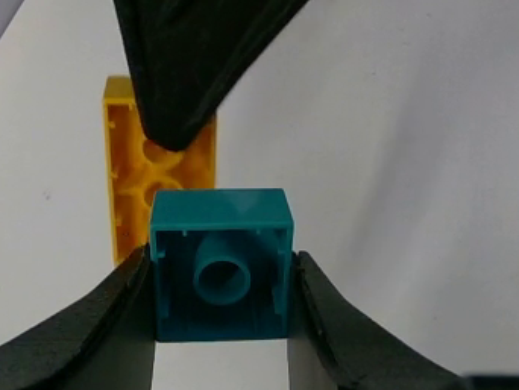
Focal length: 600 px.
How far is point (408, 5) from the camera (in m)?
0.449
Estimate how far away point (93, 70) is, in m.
0.519
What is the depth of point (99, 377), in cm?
8.6
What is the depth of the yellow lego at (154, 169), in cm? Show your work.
True span ≈ 3.3 cm
Endpoints: (108, 169), (214, 169)
Apparent span = 214 − 108 = 106 px
Distance from the camera = focal length × true span / apparent span = 600 × 3.3 / 106 = 18.7 cm
